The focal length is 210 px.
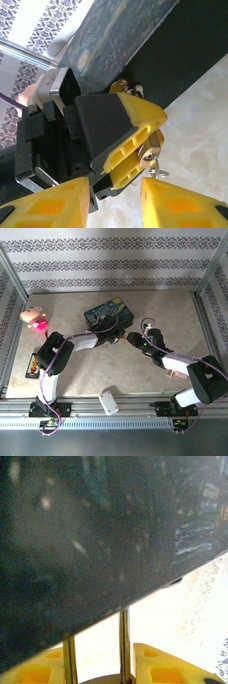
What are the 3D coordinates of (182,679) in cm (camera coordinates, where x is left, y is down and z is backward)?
(-2.2, 3.5, -6.8)

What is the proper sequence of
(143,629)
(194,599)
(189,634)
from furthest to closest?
1. (189,634)
2. (194,599)
3. (143,629)

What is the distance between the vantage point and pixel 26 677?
0.221ft

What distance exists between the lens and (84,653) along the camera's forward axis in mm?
166

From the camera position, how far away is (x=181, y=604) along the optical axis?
1.065 feet

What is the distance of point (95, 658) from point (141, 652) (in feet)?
0.371

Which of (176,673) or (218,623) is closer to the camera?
(176,673)

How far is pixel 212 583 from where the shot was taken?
0.444m

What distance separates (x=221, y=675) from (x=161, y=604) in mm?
402

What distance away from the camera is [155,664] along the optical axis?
0.071 meters

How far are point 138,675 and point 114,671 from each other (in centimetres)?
16.2

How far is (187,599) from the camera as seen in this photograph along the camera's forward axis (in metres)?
0.342

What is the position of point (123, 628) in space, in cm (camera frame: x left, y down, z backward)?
(-0.3, 2.2, -7.9)

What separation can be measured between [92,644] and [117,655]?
0.164 ft

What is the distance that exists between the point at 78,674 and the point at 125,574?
0.137m

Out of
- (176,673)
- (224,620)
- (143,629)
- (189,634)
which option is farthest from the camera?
(224,620)

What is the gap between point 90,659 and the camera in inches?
6.89

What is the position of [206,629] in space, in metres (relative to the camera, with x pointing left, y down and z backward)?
(-0.250, 0.160, -0.579)

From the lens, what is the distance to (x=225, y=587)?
23.20 inches

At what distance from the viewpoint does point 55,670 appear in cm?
6.4

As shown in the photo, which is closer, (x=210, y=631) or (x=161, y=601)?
(x=161, y=601)

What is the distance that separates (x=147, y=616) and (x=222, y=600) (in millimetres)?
427

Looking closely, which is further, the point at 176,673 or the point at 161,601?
the point at 161,601
